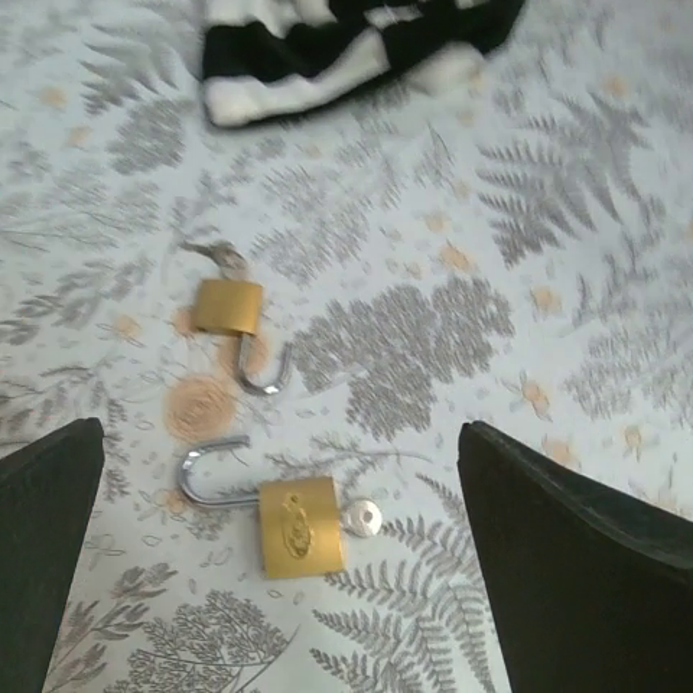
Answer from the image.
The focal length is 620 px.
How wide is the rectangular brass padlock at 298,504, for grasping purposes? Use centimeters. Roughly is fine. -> Around 4 cm across.
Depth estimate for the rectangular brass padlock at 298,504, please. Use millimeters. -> Close to 311 mm.
